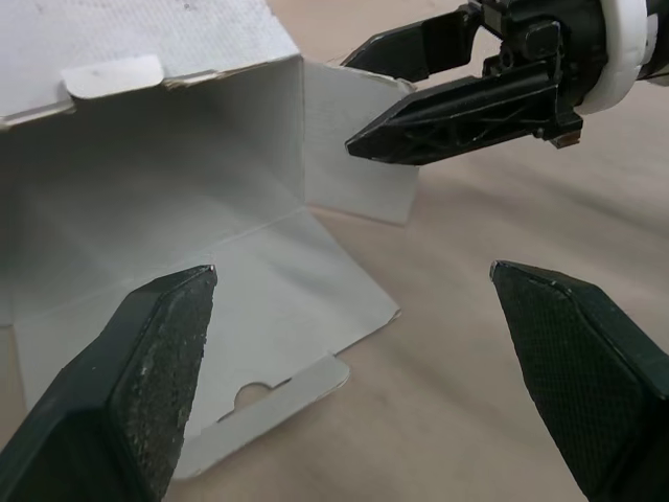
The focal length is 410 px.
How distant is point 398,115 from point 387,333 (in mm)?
97

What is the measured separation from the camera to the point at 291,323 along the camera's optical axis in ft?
0.638

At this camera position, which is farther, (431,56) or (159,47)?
(431,56)

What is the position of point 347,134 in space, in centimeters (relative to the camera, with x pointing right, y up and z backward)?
(0.6, 5.3, -18.0)

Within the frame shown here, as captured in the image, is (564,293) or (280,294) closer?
(564,293)

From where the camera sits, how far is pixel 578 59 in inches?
6.14

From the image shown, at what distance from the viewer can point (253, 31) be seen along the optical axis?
164 mm

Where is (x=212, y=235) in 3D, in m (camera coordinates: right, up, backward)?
(-0.067, 0.010, -0.224)

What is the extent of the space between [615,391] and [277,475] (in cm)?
12.0

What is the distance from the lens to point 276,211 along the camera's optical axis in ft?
0.784

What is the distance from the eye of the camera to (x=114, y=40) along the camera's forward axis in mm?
140

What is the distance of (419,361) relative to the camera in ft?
0.591

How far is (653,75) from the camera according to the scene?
0.566ft

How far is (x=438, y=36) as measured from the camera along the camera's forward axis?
0.196 m

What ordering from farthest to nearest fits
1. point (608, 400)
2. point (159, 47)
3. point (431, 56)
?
point (431, 56), point (159, 47), point (608, 400)

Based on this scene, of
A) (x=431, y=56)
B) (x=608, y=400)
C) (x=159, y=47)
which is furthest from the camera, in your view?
(x=431, y=56)

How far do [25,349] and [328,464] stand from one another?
14.3 centimetres

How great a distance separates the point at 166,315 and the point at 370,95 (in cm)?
13.0

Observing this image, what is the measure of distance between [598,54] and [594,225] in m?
0.124

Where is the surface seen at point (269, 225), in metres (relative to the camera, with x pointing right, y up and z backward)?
(-0.038, 0.016, -0.238)

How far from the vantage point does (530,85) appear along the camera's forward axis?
14.5cm

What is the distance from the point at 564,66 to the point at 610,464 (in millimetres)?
149
